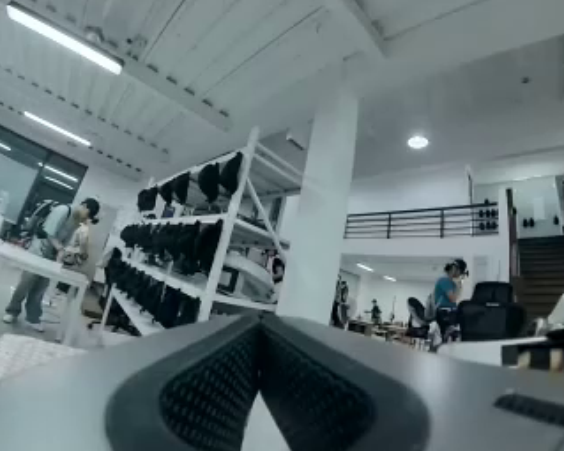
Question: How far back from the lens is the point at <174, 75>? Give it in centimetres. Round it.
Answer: about 243 cm

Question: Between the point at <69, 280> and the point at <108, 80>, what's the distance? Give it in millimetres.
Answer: about 2437 mm

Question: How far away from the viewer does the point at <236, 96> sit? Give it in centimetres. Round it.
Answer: about 268 cm

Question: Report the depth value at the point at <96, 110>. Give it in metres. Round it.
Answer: about 3.31 m

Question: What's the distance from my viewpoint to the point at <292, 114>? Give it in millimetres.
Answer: about 2403 mm

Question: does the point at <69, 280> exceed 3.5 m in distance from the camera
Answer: no

